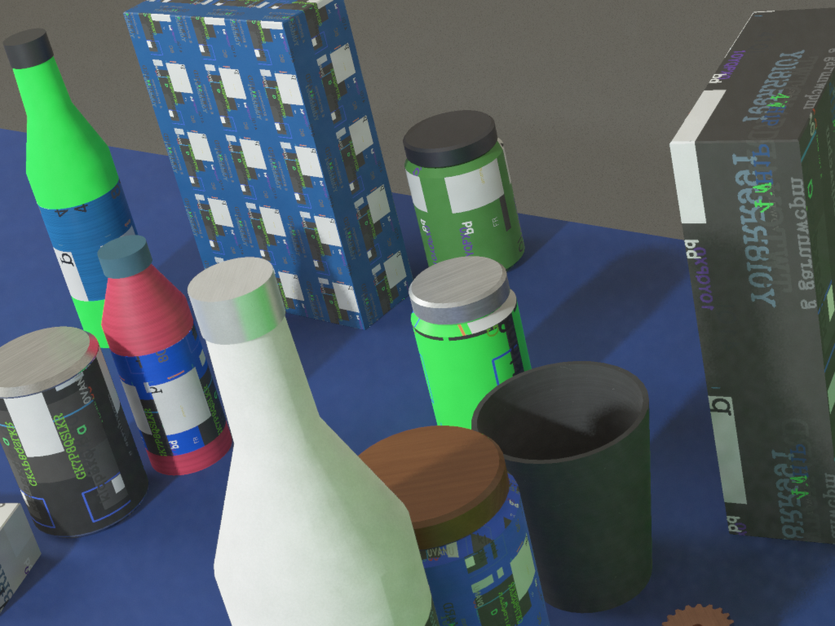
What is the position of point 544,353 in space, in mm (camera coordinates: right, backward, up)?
(82, -1051, -26)

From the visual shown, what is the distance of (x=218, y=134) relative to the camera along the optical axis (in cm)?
111.6

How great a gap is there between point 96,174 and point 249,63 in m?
0.150

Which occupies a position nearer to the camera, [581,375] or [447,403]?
[581,375]

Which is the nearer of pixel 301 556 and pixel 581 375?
pixel 301 556

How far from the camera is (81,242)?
1144 mm

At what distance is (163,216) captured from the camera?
1.373 m

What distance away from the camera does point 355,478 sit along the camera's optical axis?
58.6 centimetres

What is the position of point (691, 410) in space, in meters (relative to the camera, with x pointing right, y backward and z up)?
(0.162, -0.960, -0.057)

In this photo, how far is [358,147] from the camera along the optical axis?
3.580 ft

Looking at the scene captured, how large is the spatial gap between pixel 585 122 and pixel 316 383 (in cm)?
232.0

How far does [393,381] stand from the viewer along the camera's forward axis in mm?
1061

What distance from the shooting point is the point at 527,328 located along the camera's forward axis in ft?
3.550

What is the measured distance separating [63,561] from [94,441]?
75 millimetres

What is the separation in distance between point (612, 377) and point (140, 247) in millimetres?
306

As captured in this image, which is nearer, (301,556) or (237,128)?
(301,556)

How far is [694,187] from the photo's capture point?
29.58 inches

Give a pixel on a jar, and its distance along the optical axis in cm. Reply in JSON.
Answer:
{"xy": [464, 524], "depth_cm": 66.9}
